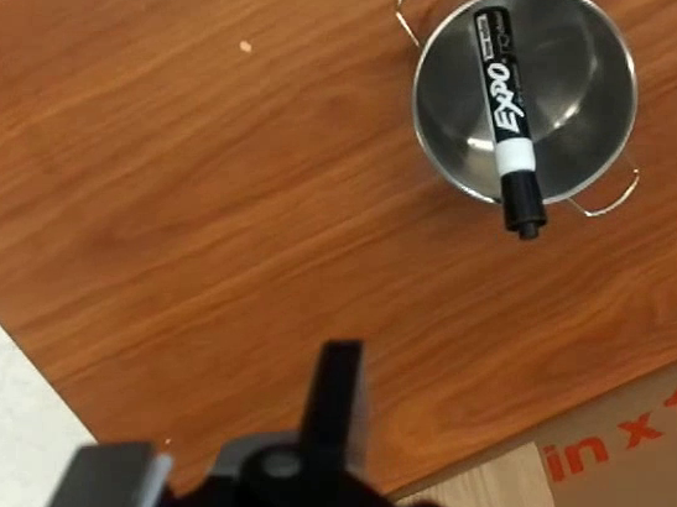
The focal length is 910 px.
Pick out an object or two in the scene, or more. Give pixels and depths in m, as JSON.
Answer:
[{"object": "table", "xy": [198, 177], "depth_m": 0.475}, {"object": "marker", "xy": [508, 97], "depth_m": 0.388}]

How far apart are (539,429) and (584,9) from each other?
25.9 centimetres

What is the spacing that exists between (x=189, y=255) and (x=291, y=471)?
0.39 meters

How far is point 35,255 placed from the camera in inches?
19.56

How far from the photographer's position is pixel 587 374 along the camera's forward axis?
0.51m

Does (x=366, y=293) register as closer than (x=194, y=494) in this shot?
No

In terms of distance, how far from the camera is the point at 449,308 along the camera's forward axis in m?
0.50

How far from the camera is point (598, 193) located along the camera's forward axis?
469mm

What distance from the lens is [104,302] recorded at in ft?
1.66

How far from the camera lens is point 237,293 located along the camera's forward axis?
50.1 centimetres

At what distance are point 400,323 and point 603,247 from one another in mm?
120

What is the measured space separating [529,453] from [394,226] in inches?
6.12

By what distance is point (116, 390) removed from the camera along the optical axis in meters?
0.53

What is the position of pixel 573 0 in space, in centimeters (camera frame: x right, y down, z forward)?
(9.7, -10.4, 36.6)

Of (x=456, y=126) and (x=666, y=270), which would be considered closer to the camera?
(x=456, y=126)

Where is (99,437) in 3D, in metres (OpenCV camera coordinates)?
(-0.135, 0.106, 0.542)

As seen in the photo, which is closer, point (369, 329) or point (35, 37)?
point (35, 37)

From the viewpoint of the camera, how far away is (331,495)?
10.9 centimetres
